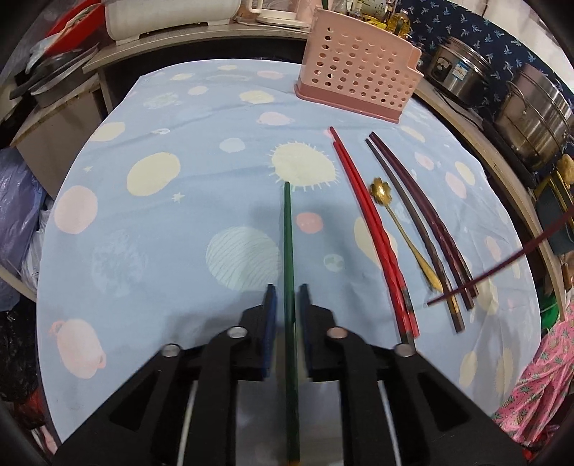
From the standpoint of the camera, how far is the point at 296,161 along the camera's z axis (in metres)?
0.198

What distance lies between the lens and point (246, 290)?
130mm

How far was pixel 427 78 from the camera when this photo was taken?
1.962 ft

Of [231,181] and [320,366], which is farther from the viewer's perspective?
[231,181]

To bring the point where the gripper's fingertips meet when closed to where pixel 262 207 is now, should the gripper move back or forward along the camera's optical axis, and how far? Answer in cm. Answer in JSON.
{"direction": "forward", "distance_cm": 3.4}

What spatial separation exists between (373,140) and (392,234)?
0.142 meters

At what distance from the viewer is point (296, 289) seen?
0.136 metres

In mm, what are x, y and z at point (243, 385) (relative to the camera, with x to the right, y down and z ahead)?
(-25, 85, 100)

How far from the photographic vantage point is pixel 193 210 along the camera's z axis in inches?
5.95

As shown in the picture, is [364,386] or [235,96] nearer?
[364,386]

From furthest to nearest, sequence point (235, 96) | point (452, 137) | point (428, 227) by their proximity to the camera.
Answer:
point (452, 137) → point (235, 96) → point (428, 227)

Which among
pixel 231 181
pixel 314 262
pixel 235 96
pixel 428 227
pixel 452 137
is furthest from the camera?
pixel 452 137

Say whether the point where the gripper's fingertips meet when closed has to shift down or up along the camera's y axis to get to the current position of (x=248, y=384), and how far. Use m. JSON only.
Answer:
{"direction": "down", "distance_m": 0.050}

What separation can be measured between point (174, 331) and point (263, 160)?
0.155 metres

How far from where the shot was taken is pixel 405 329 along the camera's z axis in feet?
0.425

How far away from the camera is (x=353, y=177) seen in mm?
199

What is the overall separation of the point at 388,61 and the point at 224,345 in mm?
358

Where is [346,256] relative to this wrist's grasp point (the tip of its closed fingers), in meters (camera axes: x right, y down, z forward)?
(0.043, -0.018, 0.026)

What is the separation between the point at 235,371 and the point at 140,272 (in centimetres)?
9.9

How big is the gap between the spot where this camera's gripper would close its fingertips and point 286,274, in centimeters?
1.2

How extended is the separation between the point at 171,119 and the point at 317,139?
16.9cm

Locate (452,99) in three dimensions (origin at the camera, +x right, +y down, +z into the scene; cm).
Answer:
(63.1, -51.3, 55.1)

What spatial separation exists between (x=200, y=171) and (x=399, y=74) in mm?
307

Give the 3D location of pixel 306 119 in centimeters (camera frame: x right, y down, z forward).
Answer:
(2.3, -13.9, 24.5)

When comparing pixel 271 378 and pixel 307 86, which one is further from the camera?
pixel 307 86

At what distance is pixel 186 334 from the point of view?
0.356 ft

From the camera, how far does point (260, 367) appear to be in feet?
0.210
